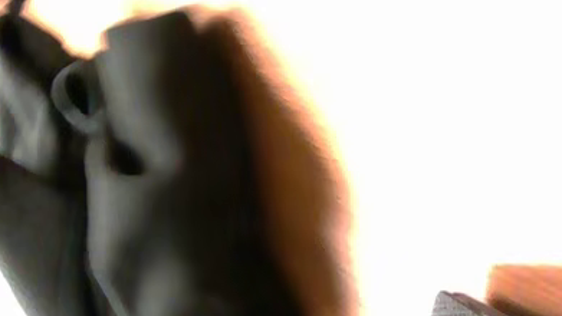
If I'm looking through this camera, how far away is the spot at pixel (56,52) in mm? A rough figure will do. 188 millimetres.
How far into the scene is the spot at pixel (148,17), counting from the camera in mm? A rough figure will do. 138 millimetres.
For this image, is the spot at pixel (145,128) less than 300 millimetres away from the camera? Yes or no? Yes.
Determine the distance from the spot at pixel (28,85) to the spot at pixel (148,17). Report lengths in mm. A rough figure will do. 77 millimetres.
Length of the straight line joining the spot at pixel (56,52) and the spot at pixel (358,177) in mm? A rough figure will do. 143 millimetres.
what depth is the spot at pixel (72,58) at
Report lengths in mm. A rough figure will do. 191 millimetres.
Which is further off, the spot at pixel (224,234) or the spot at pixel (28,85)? The spot at pixel (28,85).
